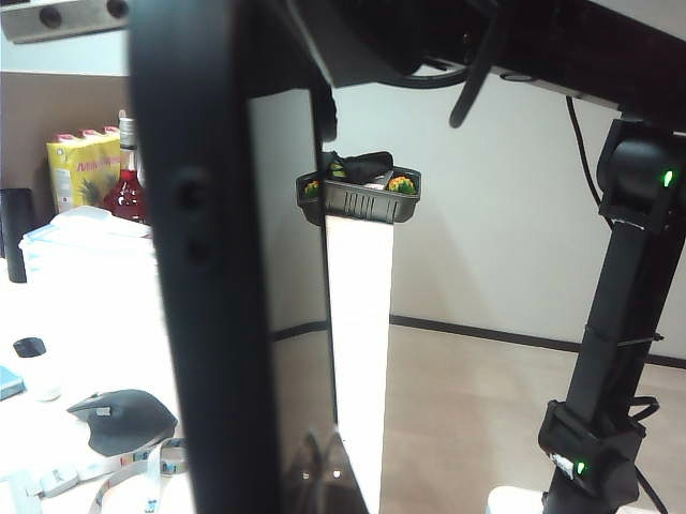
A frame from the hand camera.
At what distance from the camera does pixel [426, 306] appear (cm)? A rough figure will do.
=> 237
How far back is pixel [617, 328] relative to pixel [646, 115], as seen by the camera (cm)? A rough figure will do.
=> 7
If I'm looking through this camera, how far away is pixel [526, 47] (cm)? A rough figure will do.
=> 27
